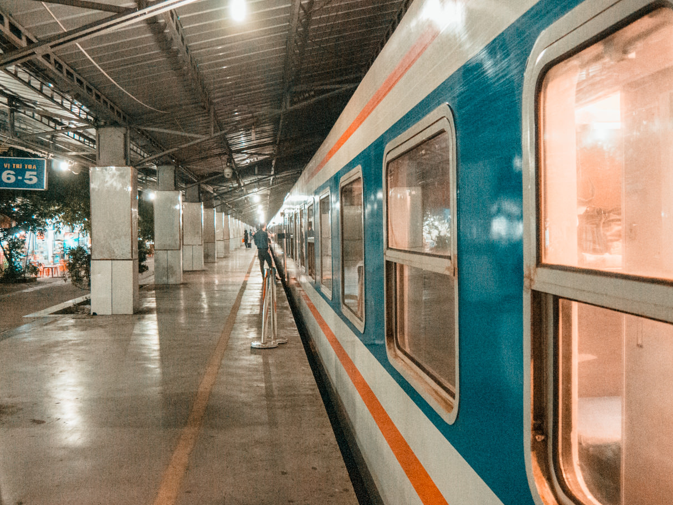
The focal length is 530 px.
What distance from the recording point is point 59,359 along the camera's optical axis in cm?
735

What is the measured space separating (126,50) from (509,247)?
753 cm

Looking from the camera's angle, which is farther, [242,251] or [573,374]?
[242,251]

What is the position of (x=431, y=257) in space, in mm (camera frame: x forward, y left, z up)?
(2232, -396, -22)

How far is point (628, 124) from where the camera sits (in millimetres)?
1165

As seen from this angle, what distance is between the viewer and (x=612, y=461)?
1.39 m

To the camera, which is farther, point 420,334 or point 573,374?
point 420,334

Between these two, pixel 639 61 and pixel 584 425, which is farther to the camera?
pixel 584 425

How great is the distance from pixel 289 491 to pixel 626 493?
271cm

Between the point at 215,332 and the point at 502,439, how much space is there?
8139 mm

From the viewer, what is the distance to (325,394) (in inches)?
263

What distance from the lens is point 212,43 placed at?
7941 millimetres

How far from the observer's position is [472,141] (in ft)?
5.76

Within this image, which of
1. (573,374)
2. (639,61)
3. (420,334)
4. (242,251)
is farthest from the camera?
(242,251)

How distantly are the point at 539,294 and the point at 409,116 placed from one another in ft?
4.28

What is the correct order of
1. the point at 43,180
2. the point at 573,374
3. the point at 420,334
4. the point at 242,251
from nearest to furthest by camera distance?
the point at 573,374
the point at 420,334
the point at 43,180
the point at 242,251

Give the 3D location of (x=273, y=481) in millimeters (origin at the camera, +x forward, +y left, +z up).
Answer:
(3789, 451, -1626)

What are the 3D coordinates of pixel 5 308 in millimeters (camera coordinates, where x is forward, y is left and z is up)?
(12454, 7726, -1300)

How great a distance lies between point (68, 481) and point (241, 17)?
5874 mm

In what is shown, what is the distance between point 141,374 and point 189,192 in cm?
1690

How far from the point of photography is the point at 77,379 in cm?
635

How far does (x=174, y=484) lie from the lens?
3.75 m

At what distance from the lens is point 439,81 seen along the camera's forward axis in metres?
2.08
